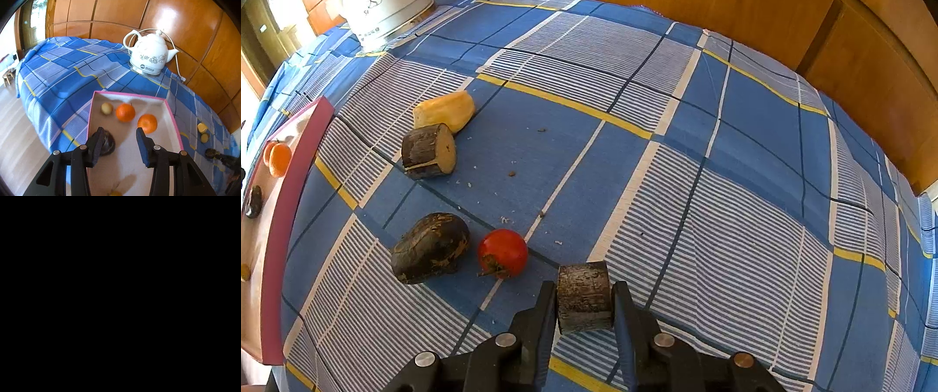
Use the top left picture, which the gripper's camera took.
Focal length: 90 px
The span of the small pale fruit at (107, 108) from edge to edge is 2.5 cm.
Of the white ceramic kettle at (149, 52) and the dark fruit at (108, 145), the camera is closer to the dark fruit.
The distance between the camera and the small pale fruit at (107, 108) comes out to 18.2 cm.
